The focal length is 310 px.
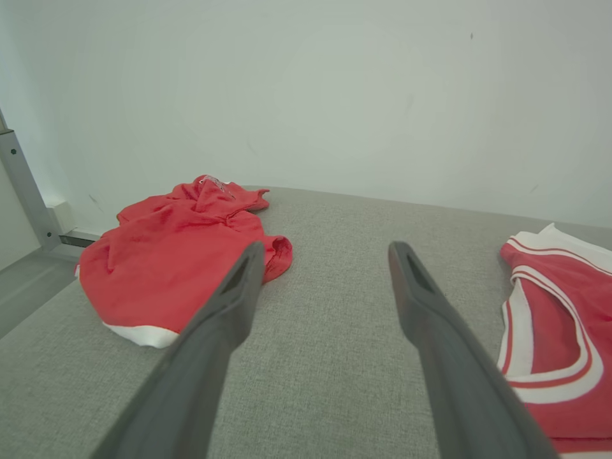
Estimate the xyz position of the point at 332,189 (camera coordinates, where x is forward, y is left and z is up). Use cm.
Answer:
(67.9, -5.8, 8.9)

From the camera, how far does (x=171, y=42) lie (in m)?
0.631

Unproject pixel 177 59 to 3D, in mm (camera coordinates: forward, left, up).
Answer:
(642, 262, 347)

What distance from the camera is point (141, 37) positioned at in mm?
640

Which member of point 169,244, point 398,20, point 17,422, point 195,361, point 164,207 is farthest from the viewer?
point 398,20

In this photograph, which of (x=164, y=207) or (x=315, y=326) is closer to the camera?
(x=315, y=326)

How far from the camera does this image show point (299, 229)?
1.266 ft

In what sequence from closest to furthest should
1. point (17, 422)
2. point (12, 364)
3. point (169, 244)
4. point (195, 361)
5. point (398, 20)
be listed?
point (195, 361) < point (17, 422) < point (12, 364) < point (169, 244) < point (398, 20)

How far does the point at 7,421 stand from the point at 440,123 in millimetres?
677

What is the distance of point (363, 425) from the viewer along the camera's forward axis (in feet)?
0.610

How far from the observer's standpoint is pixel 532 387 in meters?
0.172

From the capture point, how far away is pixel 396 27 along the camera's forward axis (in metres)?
0.528

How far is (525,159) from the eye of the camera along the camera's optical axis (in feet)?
1.843

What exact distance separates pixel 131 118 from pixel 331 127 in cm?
46.3

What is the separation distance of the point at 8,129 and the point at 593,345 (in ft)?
3.531

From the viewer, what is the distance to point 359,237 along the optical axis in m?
0.366

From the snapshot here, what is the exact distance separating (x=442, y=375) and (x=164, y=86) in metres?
0.769

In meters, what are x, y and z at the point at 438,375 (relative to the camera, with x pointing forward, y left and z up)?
(0.069, -0.031, -0.035)

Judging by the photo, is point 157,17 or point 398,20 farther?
point 157,17

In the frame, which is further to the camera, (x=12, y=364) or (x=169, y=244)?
(x=169, y=244)

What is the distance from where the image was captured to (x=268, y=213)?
0.431m

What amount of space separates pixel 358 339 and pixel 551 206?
58.7 cm

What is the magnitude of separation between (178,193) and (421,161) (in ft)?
1.500
